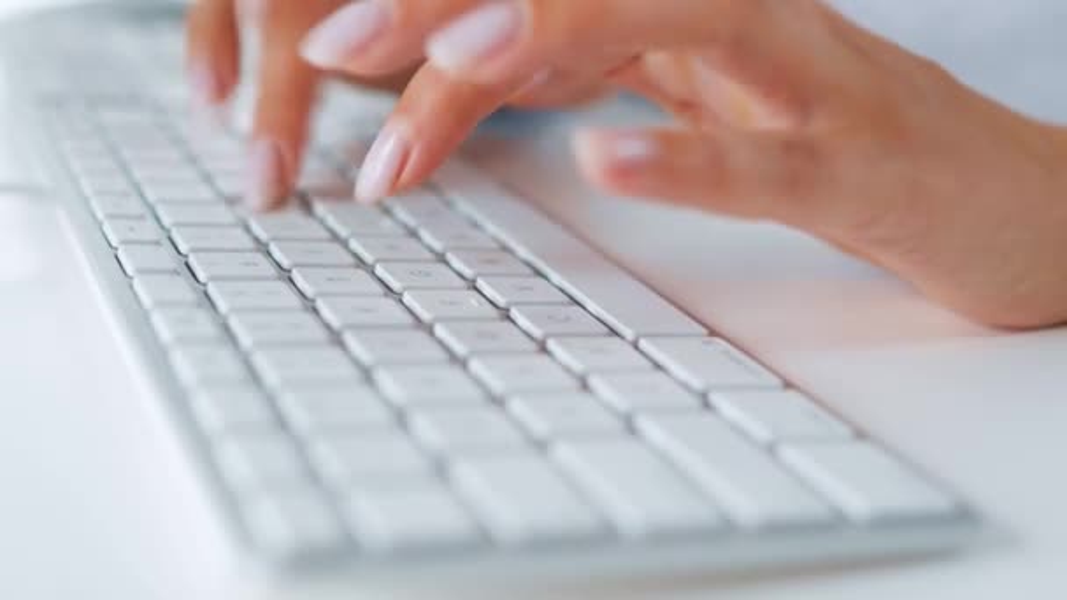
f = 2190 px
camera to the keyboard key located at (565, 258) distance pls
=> 16.3 inches
